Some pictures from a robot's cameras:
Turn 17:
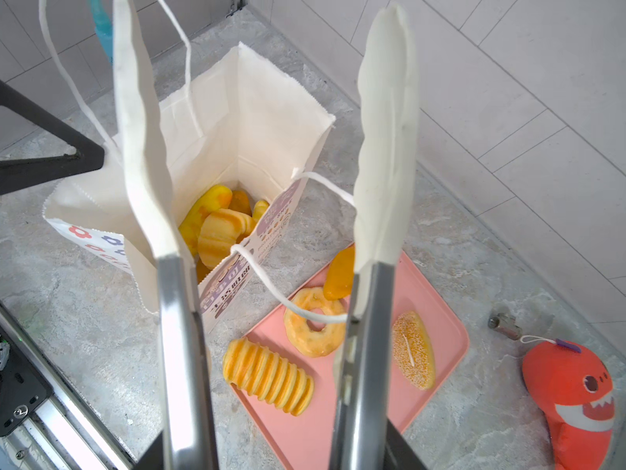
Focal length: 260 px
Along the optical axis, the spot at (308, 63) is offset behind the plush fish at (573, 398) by 18.9 cm.
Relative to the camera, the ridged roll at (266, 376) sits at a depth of 36.4 cm.
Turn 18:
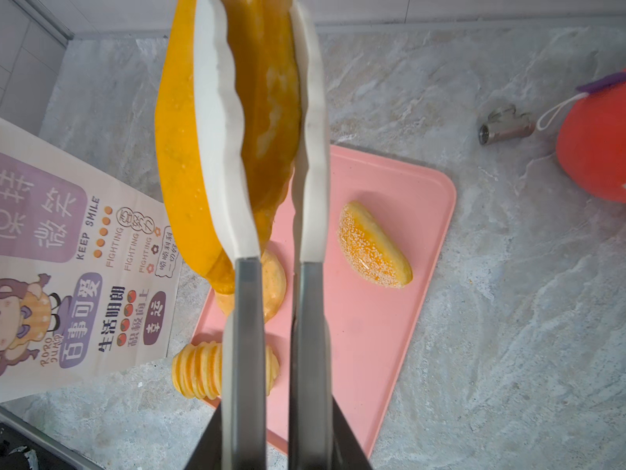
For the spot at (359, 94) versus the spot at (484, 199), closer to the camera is the spot at (484, 199).
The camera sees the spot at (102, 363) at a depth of 26.8 cm.
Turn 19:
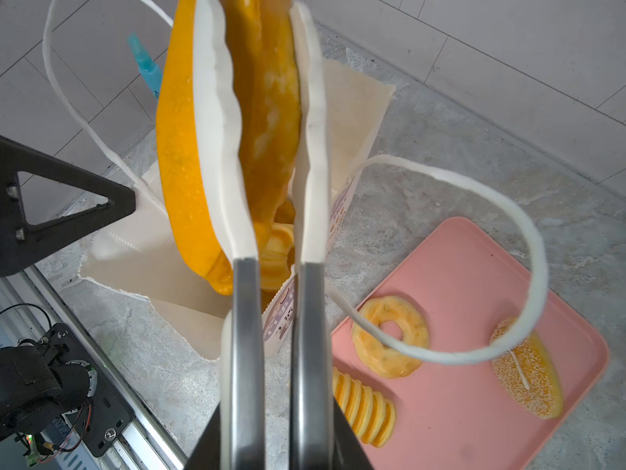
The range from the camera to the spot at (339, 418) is 6.8 cm.
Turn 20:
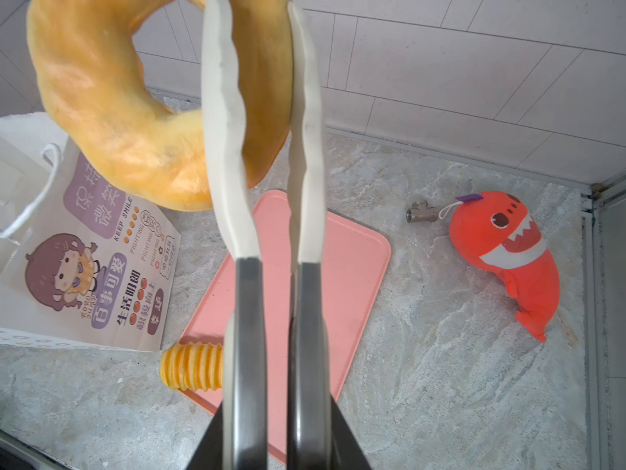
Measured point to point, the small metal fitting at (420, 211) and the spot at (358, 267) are 15.0 cm apart.
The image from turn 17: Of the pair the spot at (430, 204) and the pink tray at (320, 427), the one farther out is the spot at (430, 204).
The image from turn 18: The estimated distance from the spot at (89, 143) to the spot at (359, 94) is 51.4 cm.
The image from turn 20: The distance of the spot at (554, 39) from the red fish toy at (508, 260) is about 28.6 cm.
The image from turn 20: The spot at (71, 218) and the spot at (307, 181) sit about 30.1 cm from each other.
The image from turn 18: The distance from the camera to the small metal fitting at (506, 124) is 35.5 cm.
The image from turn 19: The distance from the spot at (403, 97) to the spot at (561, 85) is 21.4 cm.
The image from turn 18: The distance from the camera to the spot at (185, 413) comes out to 34.9 cm.
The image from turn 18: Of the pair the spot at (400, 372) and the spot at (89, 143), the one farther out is the spot at (89, 143).
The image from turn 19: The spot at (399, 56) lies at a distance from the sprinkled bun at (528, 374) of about 54.0 cm.
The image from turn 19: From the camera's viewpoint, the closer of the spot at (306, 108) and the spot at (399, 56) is the spot at (306, 108).
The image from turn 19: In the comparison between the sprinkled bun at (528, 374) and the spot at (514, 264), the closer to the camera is the sprinkled bun at (528, 374).
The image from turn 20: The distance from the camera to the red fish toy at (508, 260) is 43.7 cm.
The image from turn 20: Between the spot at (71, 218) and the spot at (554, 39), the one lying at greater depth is the spot at (554, 39).
